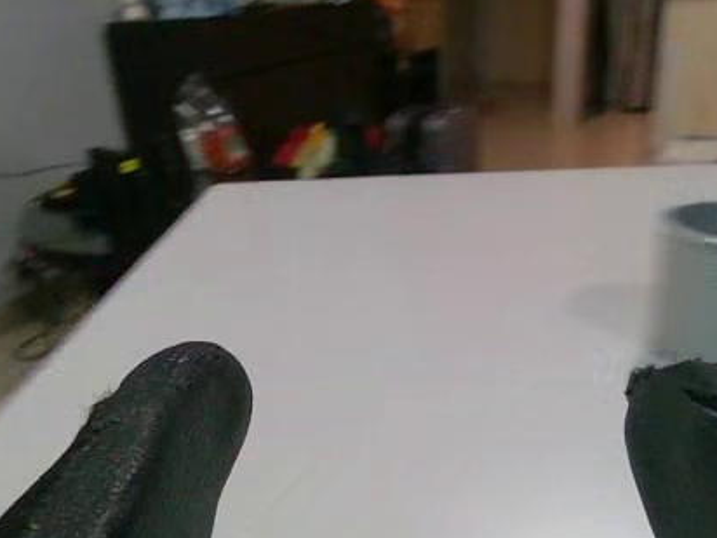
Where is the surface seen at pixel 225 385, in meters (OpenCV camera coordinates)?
(-0.017, 0.016, 0.094)

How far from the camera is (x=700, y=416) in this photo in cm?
8.1

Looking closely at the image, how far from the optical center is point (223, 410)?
0.09 m

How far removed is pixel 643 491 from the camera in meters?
0.09

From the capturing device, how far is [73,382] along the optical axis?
0.44 metres

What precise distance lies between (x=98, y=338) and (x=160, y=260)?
0.15m

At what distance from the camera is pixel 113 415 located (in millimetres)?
77

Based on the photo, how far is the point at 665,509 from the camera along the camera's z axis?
0.282 ft

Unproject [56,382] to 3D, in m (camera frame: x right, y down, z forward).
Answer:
(-0.184, 0.070, 0.437)

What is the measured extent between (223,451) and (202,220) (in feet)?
2.27

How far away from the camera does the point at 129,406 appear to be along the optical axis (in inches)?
3.11

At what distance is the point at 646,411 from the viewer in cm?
9.4

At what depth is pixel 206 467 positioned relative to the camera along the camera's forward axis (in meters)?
0.09

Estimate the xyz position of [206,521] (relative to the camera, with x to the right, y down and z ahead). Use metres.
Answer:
(-0.018, 0.031, 0.085)
